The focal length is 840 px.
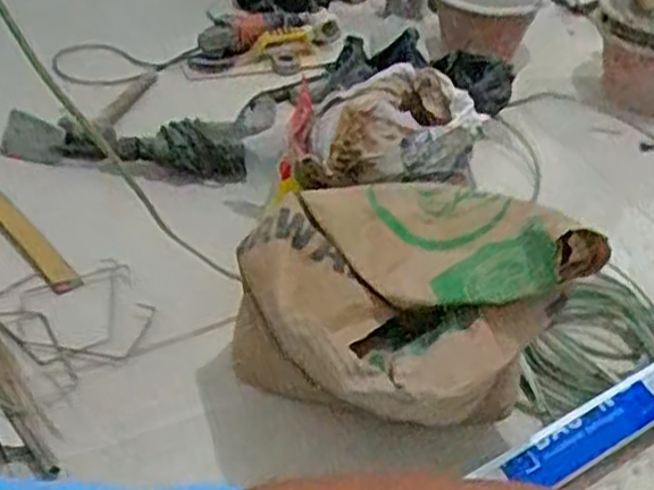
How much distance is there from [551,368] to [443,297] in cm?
29.2

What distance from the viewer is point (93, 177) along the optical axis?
1.328 metres

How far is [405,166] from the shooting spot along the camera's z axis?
1.087 m

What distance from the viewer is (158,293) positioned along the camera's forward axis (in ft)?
3.927

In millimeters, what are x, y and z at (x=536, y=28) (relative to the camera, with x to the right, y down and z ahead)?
(432, -446, 1706)

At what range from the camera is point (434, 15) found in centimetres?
173.5

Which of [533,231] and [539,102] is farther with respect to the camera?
[539,102]

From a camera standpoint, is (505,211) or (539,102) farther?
(539,102)

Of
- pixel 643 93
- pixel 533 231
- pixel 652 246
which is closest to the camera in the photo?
pixel 533 231

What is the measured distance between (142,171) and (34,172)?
0.569 ft

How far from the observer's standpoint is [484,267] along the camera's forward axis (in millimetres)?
888

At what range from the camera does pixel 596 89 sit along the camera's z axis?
1.592 m

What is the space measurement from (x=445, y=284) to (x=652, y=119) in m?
0.895

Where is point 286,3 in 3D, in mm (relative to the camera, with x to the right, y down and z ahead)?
(-80, -481, 1661)

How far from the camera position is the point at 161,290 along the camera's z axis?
47.01 inches

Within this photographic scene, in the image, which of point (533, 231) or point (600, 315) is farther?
point (600, 315)

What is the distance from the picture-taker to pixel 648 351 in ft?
3.725

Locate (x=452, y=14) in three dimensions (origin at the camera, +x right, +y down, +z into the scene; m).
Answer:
(0.251, -0.462, 1.656)

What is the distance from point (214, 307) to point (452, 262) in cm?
37.1

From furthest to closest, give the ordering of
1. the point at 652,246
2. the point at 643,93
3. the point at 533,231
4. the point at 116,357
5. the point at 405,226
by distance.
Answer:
the point at 643,93, the point at 652,246, the point at 116,357, the point at 405,226, the point at 533,231

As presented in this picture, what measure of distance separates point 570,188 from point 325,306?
0.863 metres

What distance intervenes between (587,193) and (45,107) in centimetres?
100.4

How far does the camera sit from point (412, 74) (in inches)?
46.51
